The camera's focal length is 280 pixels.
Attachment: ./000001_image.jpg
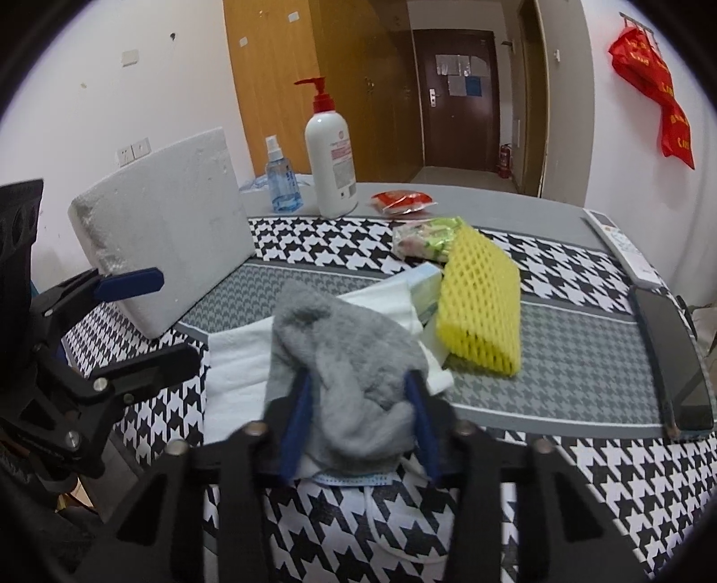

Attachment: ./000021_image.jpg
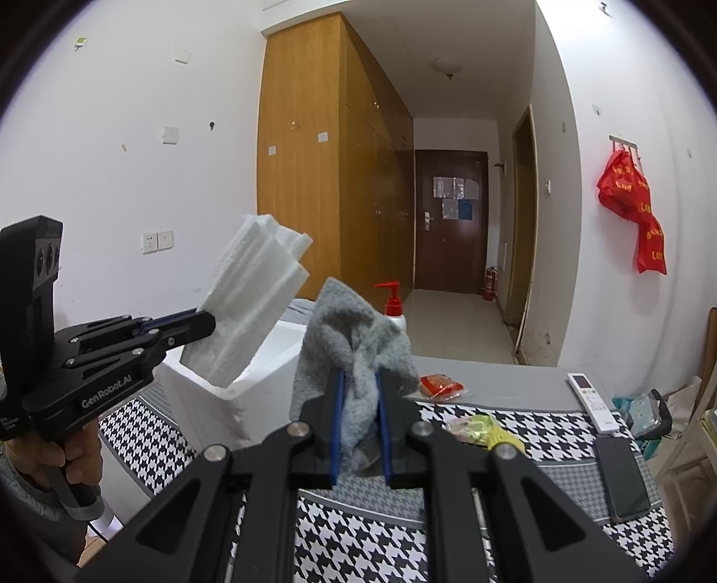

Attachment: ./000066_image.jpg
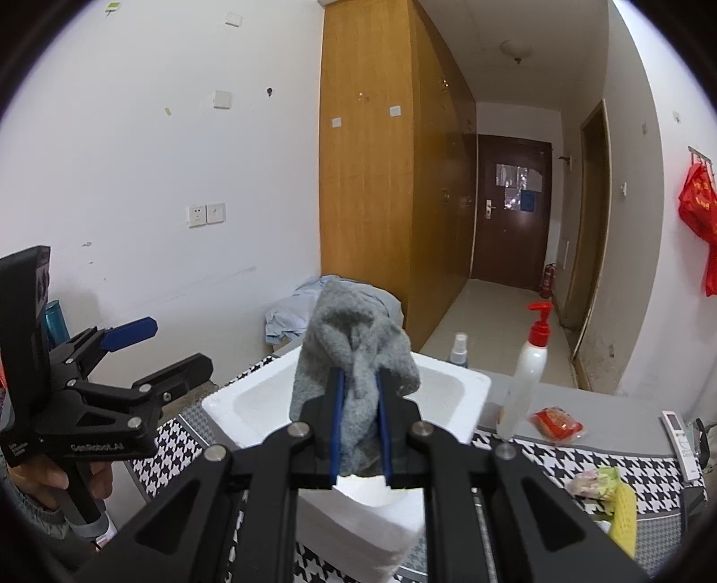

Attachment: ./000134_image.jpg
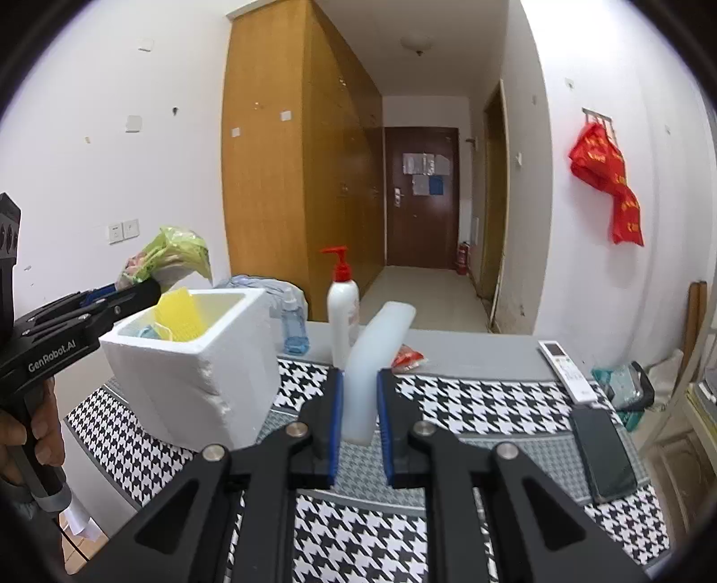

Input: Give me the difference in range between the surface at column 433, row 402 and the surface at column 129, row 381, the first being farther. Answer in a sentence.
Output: The gap is 13.7 centimetres.
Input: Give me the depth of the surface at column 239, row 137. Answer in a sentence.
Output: It's roughly 133.5 centimetres from the lens.
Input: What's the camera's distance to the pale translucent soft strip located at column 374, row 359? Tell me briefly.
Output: About 12.8 centimetres.
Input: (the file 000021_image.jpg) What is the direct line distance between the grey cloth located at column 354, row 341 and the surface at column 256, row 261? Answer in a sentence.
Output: I get 10.6 centimetres.
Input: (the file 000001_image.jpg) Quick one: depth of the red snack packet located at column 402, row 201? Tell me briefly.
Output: Approximately 32.5 centimetres.
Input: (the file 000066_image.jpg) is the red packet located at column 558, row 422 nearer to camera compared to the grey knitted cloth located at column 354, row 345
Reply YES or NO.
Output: NO.
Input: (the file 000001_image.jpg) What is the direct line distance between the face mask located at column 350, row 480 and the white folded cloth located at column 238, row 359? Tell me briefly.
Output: Just about 7.9 centimetres.
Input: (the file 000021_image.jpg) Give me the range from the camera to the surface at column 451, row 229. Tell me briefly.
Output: Somewhere near 359.5 centimetres.
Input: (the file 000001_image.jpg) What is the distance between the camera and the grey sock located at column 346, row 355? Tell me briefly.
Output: Looks like 11.5 centimetres.
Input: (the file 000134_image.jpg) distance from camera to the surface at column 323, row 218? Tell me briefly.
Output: Looks like 169.5 centimetres.
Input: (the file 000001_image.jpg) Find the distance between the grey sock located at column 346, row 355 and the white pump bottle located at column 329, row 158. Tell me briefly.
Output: About 28.2 centimetres.
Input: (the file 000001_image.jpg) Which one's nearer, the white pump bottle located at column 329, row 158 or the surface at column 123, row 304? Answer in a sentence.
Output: I'd say the surface at column 123, row 304.
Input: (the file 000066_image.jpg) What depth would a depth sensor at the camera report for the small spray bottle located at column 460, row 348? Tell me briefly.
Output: Close to 36.1 centimetres.
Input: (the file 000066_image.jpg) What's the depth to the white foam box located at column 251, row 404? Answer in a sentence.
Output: The white foam box located at column 251, row 404 sits about 20.5 centimetres away.
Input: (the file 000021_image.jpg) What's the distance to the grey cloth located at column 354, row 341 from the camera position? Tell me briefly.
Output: Roughly 12.0 centimetres.
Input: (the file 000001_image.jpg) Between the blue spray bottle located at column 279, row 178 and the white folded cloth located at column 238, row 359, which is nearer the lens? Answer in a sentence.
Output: The closer one is the white folded cloth.
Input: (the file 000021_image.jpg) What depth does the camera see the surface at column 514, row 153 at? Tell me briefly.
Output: Maybe 212.9 centimetres.
